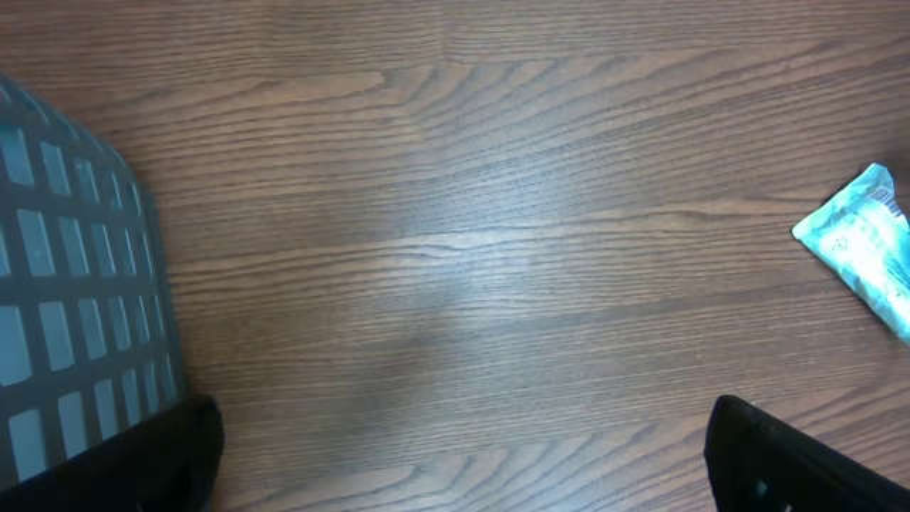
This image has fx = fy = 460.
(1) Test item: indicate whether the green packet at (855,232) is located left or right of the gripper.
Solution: right
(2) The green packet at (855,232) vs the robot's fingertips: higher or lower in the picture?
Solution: higher
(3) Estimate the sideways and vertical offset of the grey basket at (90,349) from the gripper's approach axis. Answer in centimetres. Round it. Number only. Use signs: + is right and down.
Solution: (-16, 5)
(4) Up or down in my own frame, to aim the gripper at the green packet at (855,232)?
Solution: down
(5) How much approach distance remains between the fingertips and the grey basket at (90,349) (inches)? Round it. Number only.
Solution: 4
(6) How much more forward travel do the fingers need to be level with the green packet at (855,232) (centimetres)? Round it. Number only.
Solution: 27
